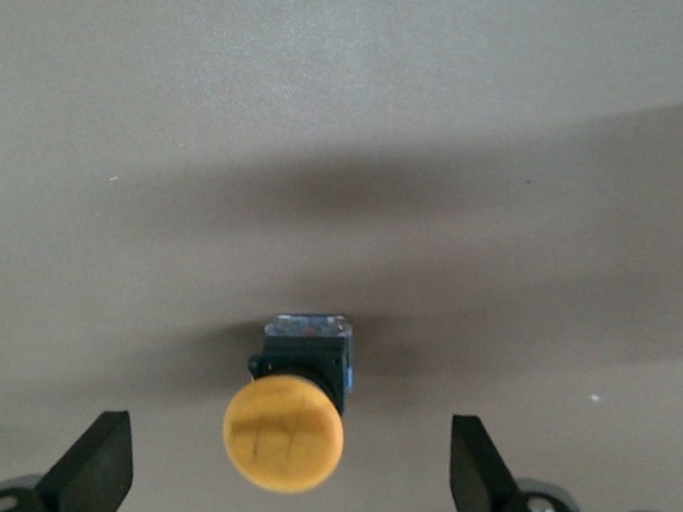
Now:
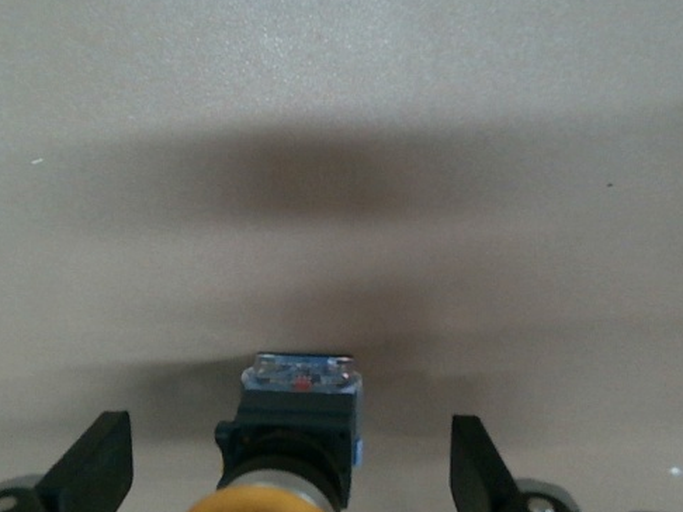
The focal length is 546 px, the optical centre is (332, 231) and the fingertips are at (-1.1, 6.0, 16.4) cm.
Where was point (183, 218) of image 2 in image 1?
[220, 219]
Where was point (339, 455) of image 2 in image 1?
[335, 375]
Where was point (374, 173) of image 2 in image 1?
[357, 181]
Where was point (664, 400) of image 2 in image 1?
[581, 343]
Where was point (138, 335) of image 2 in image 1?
[186, 305]
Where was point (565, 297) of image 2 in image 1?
[501, 268]
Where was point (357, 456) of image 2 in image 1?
[348, 380]
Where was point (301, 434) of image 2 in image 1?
[309, 360]
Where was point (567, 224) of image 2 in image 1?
[498, 212]
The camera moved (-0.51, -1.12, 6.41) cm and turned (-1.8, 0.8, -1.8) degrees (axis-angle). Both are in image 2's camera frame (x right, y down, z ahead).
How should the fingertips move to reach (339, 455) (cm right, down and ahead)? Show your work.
Match in image 1: (335, 375)
Lens distortion: small
Without the rotation = (335, 375) rotated by (1.8, -0.8, 1.8) degrees = (323, 357)
Disparity in y = 357 - 455 = -98 px
Pixels from centre = 357 - 231 = 126 px
Depth = (focal length * move down - pixels from centre * move ahead) / disparity = (546 * (-1.12) - 126 * 6.41) / (-98) = (-611.52 - 807.66) / (-98) = -1419.18 / (-98) = 14.5 cm
Right of the camera = (x - centre x) * depth / focal length = (339 - 332) * 14.5 / 546 = 0.2 cm
Down from the camera = (y - centre y) * depth / focal length = (455 - 231) * 14.5 / 546 = 5.9 cm
Offset = (right, down, depth) - fingertips = (0.2, 5.9, 14.5) - (-1.1, 6.0, 16.4) = (1.3, -0.1, -1.9) cm
If I closed now, would that point be between the fingertips? yes
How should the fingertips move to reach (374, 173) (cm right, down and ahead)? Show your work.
Match in image 1: (357, 181)
Lens distortion: small
Without the rotation = (357, 181) rotated by (1.8, -0.8, 1.8) degrees = (351, 164)
Disparity in x = 351 - 374 = -23 px
Pixels from centre = 351 - 332 = 19 px
Depth = (focal length * move right - pixels from centre * move ahead) / disparity = (546 * (-0.51) - 19 * 6.41) / (-23) = (-278.46 - 121.79) / (-23) = -400.25 / (-23) = 17.4 cm
Right of the camera = (x - centre x) * depth / focal length = (374 - 332) * 17.4 / 546 = 1.3 cm
Down from the camera = (y - centre y) * depth / focal length = (173 - 231) * 17.4 / 546 = -1.8 cm
Offset = (right, down, depth) - fingertips = (1.3, -1.8, 17.4) - (-1.1, 6.0, 16.4) = (2.4, -7.8, 1.0) cm
If I closed now, would that point be between the fingertips? no
